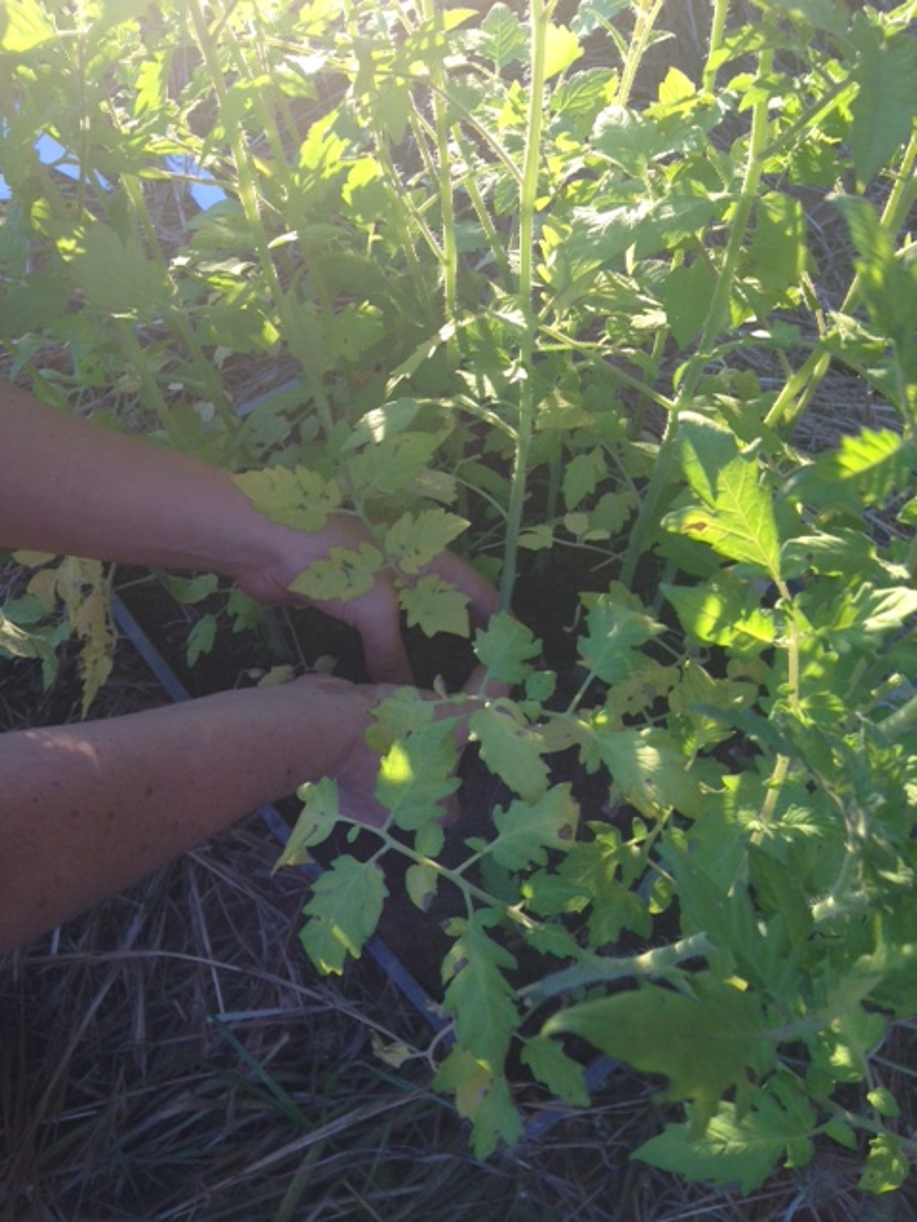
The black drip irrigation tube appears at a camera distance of 144 centimetres.
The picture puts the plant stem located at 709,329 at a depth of 115 centimetres.
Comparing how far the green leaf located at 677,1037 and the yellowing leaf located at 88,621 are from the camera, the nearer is the green leaf.
